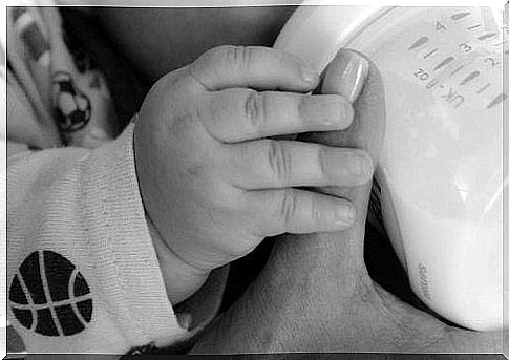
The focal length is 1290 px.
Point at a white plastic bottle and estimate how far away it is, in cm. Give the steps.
Location: (432, 143)
Edges: (395, 7), (486, 329)
Span in pixels = sqrt((486 - 395)^2 + (329 - 7)^2) = 335 px
Physical span ≈ 8.0 cm
Distance = focal length * physical span / span in pixels = 1290 * 8.0 / 335 = 30.8 cm
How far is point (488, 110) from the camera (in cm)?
30.0
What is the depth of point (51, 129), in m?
0.429
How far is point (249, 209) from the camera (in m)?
0.334
